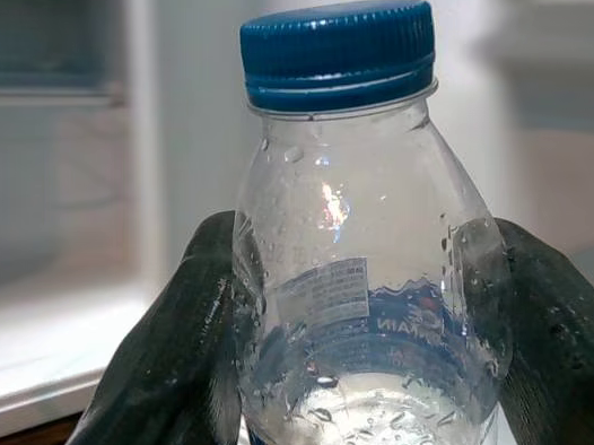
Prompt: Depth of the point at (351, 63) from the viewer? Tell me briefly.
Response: The point at (351, 63) is at a depth of 61 mm.

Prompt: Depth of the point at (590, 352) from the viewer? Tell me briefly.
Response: The point at (590, 352) is at a depth of 57 mm.

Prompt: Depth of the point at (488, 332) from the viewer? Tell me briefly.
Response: The point at (488, 332) is at a depth of 74 mm.

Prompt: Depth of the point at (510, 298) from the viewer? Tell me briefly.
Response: The point at (510, 298) is at a depth of 73 mm.

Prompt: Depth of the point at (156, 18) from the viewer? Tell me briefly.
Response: The point at (156, 18) is at a depth of 302 mm.

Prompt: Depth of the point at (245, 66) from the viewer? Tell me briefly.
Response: The point at (245, 66) is at a depth of 69 mm.

